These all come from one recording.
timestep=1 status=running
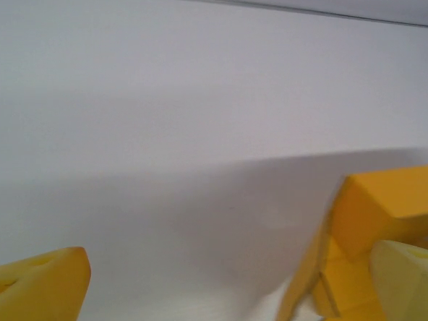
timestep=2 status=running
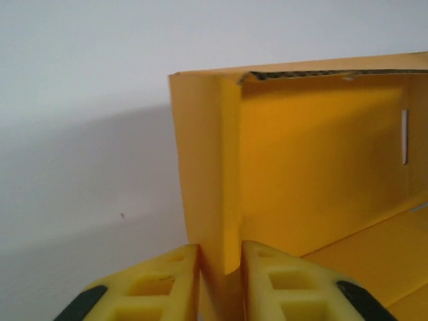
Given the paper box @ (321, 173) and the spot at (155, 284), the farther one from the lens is the paper box @ (321, 173).
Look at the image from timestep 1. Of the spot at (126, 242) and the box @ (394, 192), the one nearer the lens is the box @ (394, 192).
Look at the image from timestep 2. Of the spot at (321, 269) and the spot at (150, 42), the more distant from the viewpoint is the spot at (150, 42).
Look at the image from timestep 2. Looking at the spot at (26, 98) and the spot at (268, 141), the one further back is the spot at (26, 98).
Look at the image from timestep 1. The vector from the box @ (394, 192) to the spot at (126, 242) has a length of 19.4 cm.
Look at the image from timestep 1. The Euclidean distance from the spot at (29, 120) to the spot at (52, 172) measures 6.2 cm.
